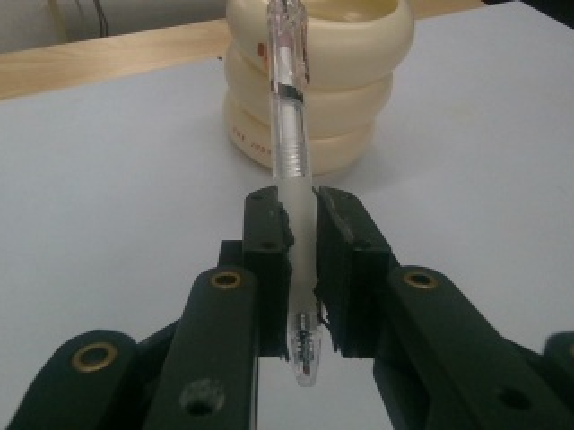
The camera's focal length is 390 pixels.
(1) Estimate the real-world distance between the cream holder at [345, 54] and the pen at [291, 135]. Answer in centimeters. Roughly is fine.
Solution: I'd say 9 cm.
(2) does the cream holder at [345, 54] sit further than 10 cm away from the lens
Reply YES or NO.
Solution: YES
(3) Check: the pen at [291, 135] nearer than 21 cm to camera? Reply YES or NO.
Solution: YES
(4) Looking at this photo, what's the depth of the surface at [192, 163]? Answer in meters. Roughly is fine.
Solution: Somewhere near 0.25 m.
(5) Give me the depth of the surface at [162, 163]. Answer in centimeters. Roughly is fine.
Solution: It's about 25 cm away.
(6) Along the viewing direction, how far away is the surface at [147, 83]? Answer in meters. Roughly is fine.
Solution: 0.30 m from the camera.
